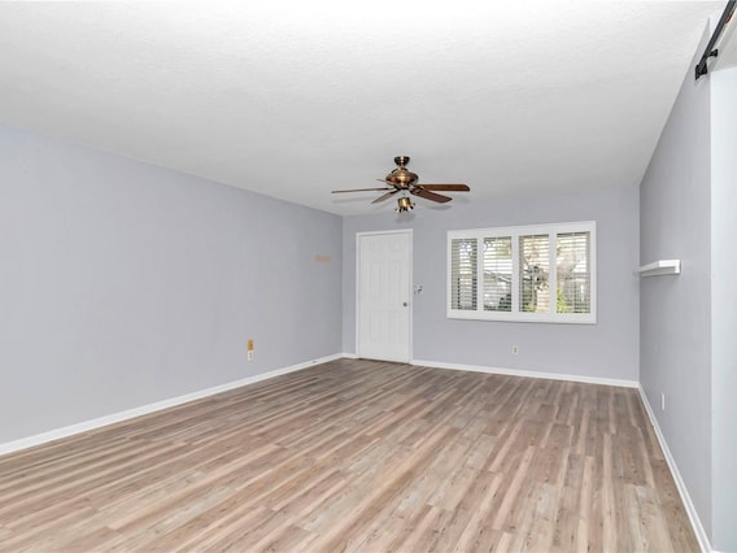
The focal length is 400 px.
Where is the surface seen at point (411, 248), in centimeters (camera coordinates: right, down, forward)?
(69, -44, 636)

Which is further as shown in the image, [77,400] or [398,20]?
[77,400]

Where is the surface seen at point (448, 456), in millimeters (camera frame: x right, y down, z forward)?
(593, 1327, 2969)

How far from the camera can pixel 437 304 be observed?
613 centimetres

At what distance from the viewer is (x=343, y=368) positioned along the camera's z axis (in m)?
6.08

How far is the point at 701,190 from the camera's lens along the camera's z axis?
6.32ft

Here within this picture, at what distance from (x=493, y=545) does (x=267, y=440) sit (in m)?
1.97

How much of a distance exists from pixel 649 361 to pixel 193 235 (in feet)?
16.1

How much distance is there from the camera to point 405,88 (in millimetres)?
2474

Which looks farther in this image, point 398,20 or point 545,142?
point 545,142

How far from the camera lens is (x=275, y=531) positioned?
2099mm

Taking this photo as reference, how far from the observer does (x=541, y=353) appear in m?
5.30

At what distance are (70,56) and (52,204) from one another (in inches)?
66.4

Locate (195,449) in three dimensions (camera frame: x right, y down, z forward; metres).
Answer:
(-1.32, 1.33, 3.16)

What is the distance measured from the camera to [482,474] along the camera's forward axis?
2673 mm

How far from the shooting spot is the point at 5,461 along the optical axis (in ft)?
9.82

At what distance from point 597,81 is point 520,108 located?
494 mm

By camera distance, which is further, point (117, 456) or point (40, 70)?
point (117, 456)

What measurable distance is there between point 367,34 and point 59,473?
336cm

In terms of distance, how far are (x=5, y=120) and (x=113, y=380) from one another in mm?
2253

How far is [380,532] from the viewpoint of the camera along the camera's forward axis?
208 centimetres

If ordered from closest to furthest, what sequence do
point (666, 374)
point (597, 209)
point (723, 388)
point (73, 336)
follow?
1. point (723, 388)
2. point (666, 374)
3. point (73, 336)
4. point (597, 209)

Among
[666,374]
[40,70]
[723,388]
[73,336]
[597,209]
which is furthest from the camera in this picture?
[597,209]
